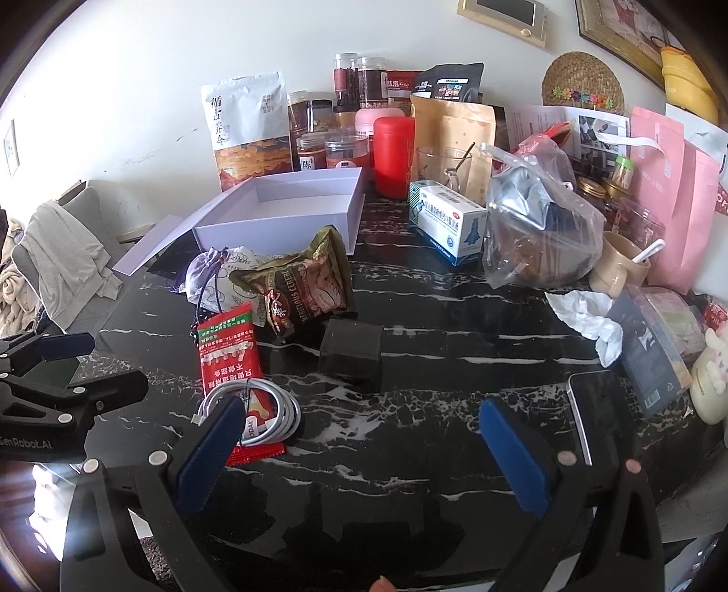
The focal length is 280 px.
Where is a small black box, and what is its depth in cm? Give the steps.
Pixel: (350, 354)
Endpoints: (321, 345), (380, 355)
Size in the image = √((380 − 321)² + (355 − 345)²) = 60 px
Real size ≈ 4.3 cm
Distance = focal length × real size / size in the image = 280 × 4.3 / 60 = 20.1 cm
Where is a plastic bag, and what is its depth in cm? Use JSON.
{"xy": [542, 233], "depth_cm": 22.7}
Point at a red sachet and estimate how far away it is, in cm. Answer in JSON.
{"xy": [228, 350], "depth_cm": 21.6}
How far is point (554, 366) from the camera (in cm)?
21.4
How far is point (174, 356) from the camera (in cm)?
24.3
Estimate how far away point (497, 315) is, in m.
0.266
